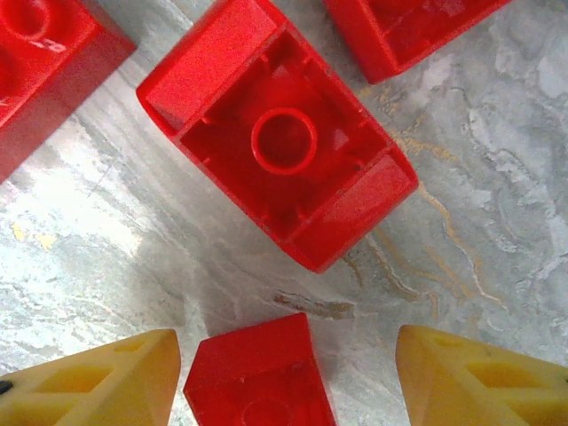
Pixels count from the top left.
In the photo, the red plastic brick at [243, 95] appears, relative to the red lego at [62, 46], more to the right.
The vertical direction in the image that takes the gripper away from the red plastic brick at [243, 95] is down.
